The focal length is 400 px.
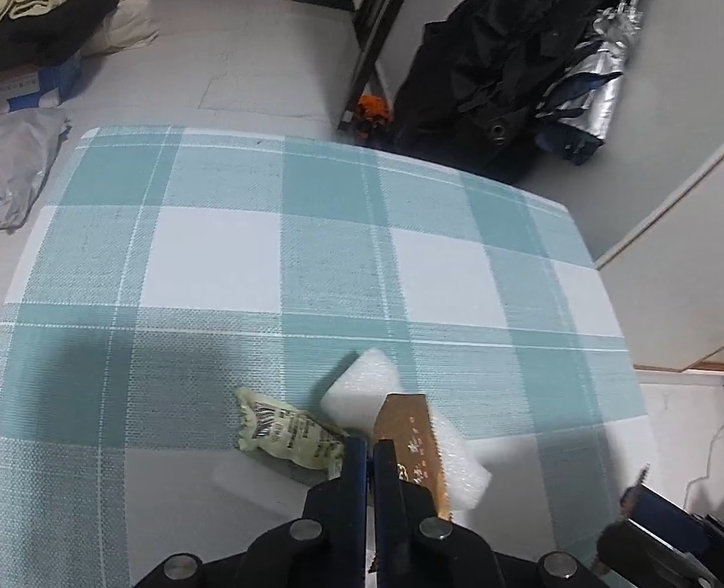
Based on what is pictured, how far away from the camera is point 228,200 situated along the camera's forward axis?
0.758 ft

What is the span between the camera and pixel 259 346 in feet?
0.62

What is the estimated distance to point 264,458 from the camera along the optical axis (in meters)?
0.16

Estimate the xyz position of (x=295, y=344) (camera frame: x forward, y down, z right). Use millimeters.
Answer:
(195, 24, -33)

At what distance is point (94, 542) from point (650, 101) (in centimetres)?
56.7

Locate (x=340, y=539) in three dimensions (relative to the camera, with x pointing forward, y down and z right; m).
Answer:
(0.069, 0.049, -0.005)

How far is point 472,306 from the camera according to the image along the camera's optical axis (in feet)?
0.81

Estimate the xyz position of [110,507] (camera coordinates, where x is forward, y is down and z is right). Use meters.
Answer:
(0.124, 0.084, -0.106)

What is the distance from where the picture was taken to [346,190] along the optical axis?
268 millimetres

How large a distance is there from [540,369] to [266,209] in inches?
7.92

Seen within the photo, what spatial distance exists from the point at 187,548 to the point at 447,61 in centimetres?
53.0

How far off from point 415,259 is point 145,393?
176 millimetres

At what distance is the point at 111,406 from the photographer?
147 mm

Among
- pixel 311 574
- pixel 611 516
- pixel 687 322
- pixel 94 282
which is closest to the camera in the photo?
pixel 311 574

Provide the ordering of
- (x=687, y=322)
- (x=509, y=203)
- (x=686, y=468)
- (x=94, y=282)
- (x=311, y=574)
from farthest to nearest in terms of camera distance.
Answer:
(x=686, y=468) > (x=687, y=322) > (x=509, y=203) > (x=94, y=282) > (x=311, y=574)

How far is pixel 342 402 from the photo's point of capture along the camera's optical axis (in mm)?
166

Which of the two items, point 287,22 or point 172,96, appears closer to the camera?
point 172,96

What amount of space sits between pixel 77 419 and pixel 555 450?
0.854ft

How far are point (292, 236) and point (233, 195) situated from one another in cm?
4.8

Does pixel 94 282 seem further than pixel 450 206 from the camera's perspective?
No

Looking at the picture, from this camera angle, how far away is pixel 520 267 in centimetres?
28.6

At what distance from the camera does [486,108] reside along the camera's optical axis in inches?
16.32

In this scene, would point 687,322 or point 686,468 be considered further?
point 686,468
